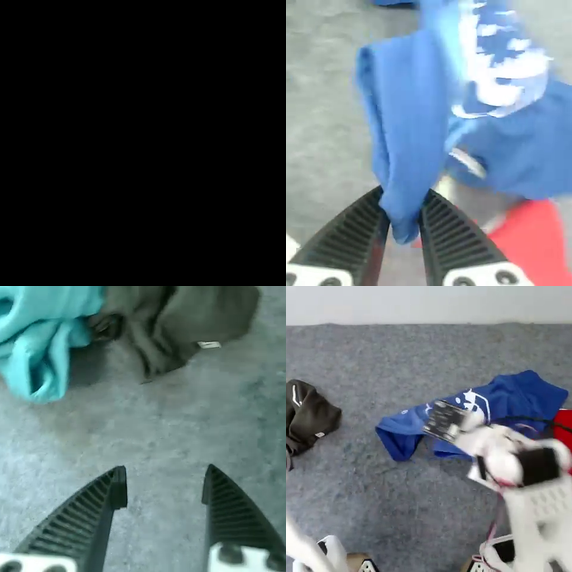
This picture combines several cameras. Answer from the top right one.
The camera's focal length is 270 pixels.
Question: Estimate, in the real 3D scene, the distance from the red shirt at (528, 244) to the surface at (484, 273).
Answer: Close to 25.1 cm.

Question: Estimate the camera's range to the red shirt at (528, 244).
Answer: Maybe 29.5 cm.

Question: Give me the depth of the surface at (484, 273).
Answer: Roughly 7.5 cm.

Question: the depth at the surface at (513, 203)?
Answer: 33.1 cm from the camera.

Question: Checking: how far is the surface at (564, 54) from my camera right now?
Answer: About 31.1 cm.

